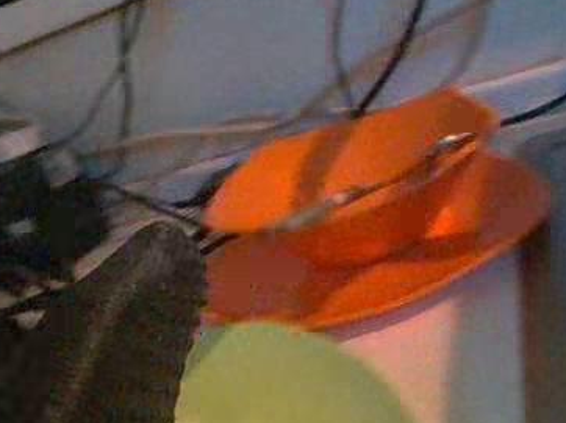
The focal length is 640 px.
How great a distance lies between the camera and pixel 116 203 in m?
0.634

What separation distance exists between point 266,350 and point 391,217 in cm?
9.6

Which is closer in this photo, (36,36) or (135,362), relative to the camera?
(135,362)

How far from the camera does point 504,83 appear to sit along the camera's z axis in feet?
1.601

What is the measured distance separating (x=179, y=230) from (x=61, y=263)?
0.486 meters

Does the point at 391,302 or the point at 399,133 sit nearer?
the point at 391,302

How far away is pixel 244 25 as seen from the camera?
1.734ft

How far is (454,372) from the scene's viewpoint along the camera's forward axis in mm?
258

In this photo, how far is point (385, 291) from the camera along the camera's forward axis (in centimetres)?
33.1

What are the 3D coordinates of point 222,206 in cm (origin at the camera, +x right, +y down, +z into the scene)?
(-3.7, -0.2, 39.0)

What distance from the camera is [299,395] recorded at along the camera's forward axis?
26.9cm

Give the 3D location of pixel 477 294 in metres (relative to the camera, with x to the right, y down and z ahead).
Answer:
(0.096, 0.042, 0.302)

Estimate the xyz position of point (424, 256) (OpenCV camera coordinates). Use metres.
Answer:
(0.080, 0.027, 0.350)

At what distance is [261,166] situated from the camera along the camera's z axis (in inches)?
17.64

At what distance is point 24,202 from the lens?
22.55 inches

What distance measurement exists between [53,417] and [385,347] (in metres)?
0.246

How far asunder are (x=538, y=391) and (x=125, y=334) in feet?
0.649

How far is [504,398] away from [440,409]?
0.083 ft

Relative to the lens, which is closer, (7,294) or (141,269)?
(141,269)

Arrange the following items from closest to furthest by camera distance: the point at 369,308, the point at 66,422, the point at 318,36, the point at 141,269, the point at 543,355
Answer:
the point at 66,422
the point at 141,269
the point at 543,355
the point at 369,308
the point at 318,36

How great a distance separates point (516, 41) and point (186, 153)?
31.1cm

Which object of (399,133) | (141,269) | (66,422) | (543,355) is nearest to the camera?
(66,422)

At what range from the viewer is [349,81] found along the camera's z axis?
0.517 meters
